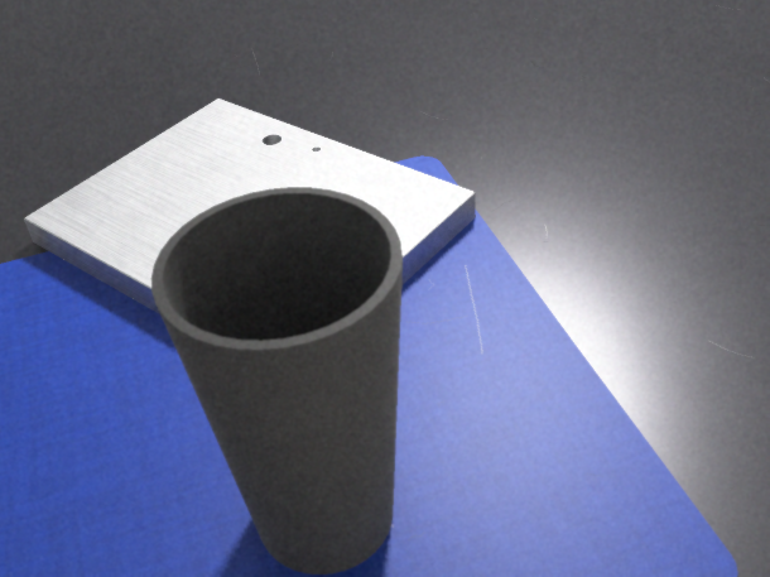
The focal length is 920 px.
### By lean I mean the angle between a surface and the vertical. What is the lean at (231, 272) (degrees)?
5 deg

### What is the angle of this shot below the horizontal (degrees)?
41 deg

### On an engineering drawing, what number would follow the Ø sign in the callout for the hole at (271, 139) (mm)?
10 millimeters

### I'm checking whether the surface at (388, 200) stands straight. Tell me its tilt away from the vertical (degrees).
90 deg

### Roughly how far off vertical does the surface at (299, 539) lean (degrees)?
5 deg

